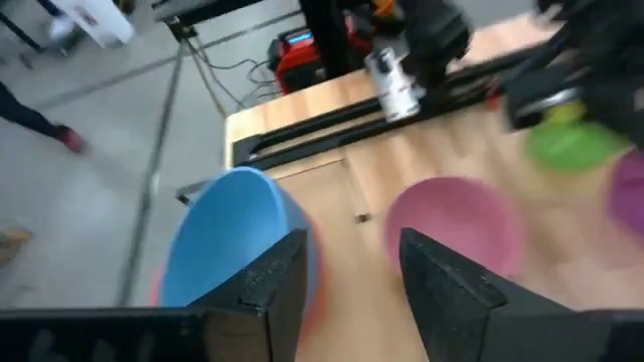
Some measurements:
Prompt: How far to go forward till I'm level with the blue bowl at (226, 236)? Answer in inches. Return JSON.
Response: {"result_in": 6.4}

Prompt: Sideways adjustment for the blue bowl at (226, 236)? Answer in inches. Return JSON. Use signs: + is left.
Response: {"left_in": 3.9}

